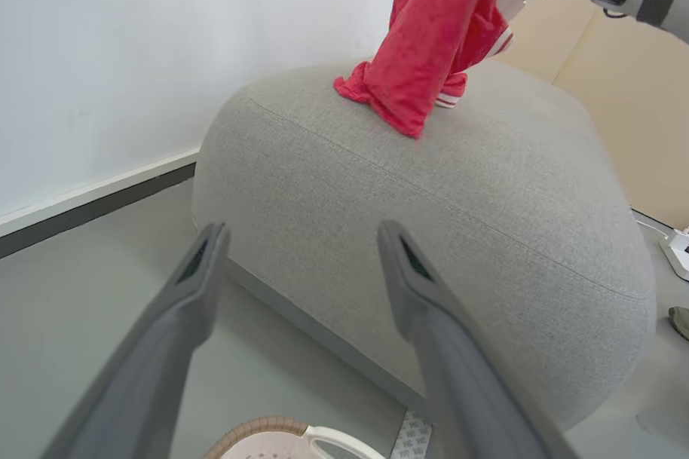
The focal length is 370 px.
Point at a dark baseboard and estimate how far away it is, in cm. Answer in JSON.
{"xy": [0, 247], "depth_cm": 52.4}
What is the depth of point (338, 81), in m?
0.503
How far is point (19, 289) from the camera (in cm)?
53.1
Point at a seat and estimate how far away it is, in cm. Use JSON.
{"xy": [475, 217], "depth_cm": 38.0}
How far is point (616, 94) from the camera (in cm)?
118.6
